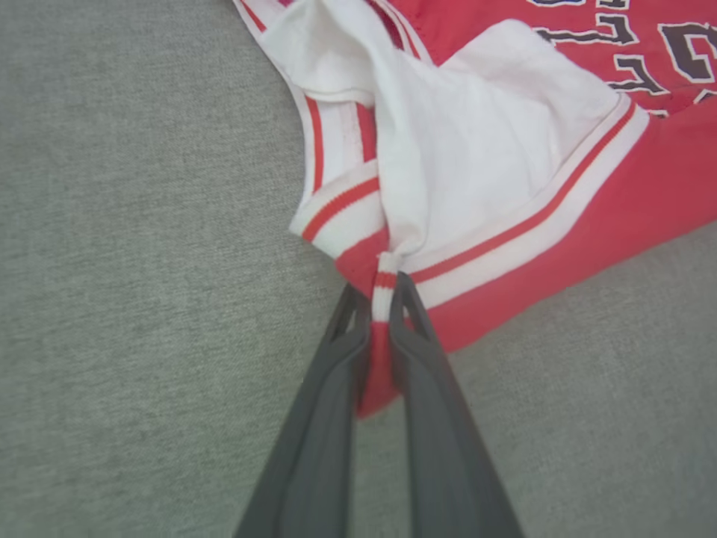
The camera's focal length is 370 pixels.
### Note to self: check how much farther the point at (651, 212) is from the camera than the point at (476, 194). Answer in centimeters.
2.2 cm, approximately.

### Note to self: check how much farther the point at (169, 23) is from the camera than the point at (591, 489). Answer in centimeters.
3.6 cm, approximately.

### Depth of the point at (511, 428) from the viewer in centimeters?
The point at (511, 428) sits about 13.3 cm away.

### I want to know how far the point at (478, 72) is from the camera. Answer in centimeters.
The depth is 14.2 cm.

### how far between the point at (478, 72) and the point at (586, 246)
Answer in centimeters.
approx 8.3 cm

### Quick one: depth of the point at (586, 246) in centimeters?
The depth is 13.5 cm.

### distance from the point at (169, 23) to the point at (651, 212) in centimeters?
23.2 cm

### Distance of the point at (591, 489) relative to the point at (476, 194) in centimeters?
About 12.1 cm.

